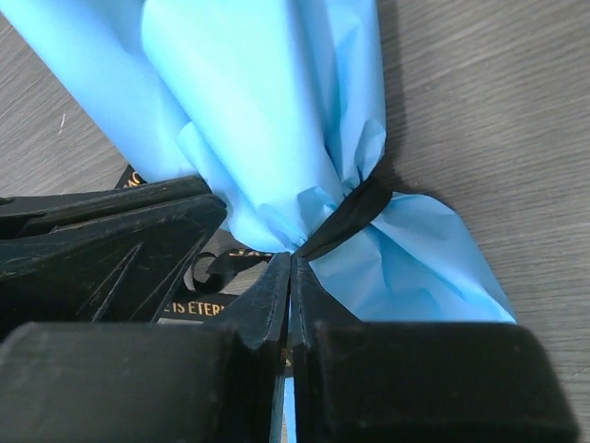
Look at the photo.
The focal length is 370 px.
Input: What distance separates the surface at (401, 382) from the camera?
A) 0.031 m
B) 0.008 m
C) 0.016 m
Output: A
Input: Is it the surface at (495, 72) or the surface at (172, 414) that's farther from the camera?
A) the surface at (495, 72)
B) the surface at (172, 414)
Output: A
Input: Next, the distance between the surface at (172, 414) and the surface at (462, 216).
A) 0.083 m
B) 0.178 m
C) 0.379 m
D) 0.039 m
Output: B
Input: Give the depth of the surface at (188, 109) relative to the camera.
A) 0.096 m
B) 0.241 m
C) 0.152 m
D) 0.060 m
Output: C
Input: Depth of the surface at (458, 74) from the viewer?
A) 0.525 m
B) 0.303 m
C) 0.175 m
Output: C
Input: What depth does the camera see the surface at (462, 216) at?
A) 0.182 m
B) 0.332 m
Output: A
Input: How far does the camera sit from the surface at (489, 178)?
A) 0.094 m
B) 0.174 m
Output: B
Input: Using depth, how far is the surface at (458, 74) from the surface at (188, 109)?
A) 0.126 m
B) 0.064 m
Output: A
